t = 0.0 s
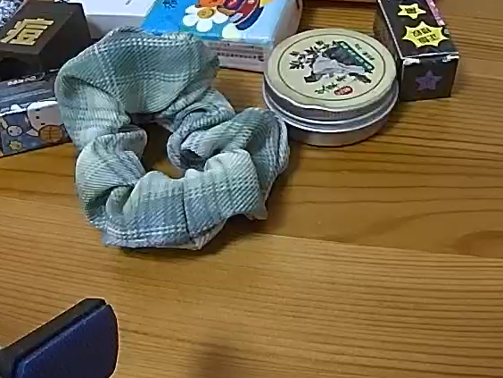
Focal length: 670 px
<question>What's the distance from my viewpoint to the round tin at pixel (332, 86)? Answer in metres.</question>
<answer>0.254 metres</answer>
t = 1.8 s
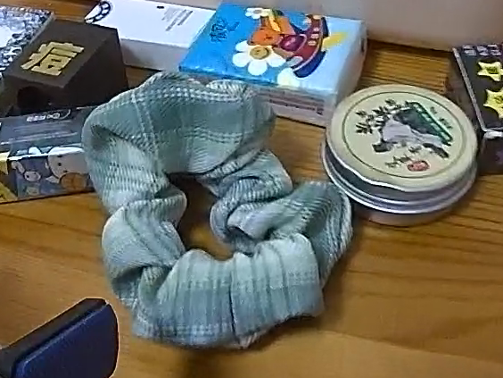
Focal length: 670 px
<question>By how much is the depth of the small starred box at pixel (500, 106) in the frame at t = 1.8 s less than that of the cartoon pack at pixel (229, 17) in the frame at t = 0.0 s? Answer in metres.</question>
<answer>0.048 metres</answer>
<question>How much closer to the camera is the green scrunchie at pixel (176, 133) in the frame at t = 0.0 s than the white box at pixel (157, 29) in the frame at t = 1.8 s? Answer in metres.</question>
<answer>0.043 metres</answer>
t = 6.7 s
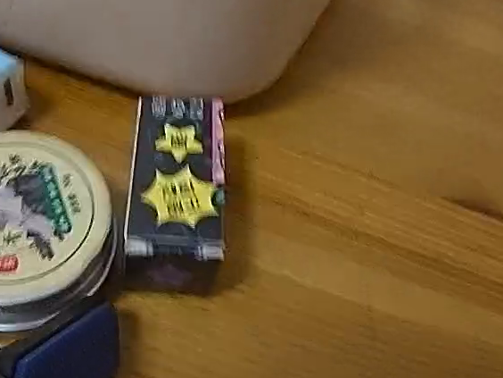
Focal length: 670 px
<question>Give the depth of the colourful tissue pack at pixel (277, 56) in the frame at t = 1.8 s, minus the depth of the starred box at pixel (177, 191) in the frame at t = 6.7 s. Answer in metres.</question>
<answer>0.094 metres</answer>
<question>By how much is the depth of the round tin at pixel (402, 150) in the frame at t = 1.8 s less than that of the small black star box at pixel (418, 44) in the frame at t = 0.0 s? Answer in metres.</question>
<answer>0.046 metres</answer>
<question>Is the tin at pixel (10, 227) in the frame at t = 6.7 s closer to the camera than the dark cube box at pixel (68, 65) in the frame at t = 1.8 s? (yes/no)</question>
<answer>yes</answer>
